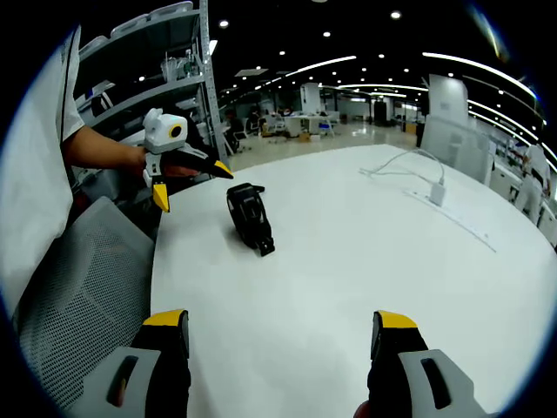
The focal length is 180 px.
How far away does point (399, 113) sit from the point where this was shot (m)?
4.14 m.

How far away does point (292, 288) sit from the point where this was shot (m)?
0.21 m.

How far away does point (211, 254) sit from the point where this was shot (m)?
0.28 m.

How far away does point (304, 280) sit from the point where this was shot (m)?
0.22 m.

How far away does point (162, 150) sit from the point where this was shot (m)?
0.26 m.

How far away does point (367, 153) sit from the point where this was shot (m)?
0.63 m.

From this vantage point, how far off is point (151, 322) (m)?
Roughly 0.08 m from the viewpoint.

